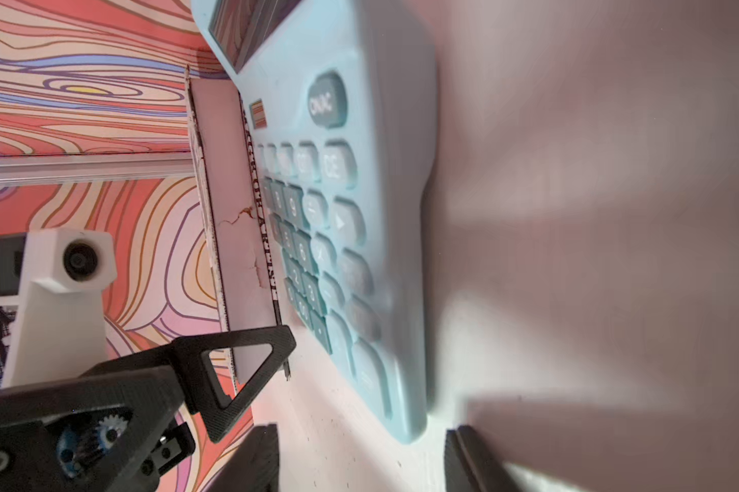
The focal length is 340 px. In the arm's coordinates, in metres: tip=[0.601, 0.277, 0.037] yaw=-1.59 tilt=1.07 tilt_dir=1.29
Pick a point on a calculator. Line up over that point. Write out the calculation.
Calculator: at (320, 43)
Going straight down, the gripper lands at: (408, 430)
Gap right in the image ≈ -0.014 m
Gap up in the image ≈ 0.098 m
Image right, in the arm's axes = (cos(yaw), sin(yaw)) = (cos(-1.59), sin(-1.59)) = (-0.019, -1.000)
Image up, in the arm's axes = (-sin(yaw), cos(yaw)) = (1.000, -0.019)
Move = gap right × image right + gap up × image up = -0.014 × (-0.019, -1.000) + 0.098 × (1.000, -0.019) = (0.098, 0.012) m
Target = tip + move = (0.601, 0.277) + (0.098, 0.012) = (0.699, 0.289) m
Length of the move = √(0.098² + 0.012²) = 0.099 m
Already lined up (within 0.02 m)? 0.099 ≥ 0.02, so no
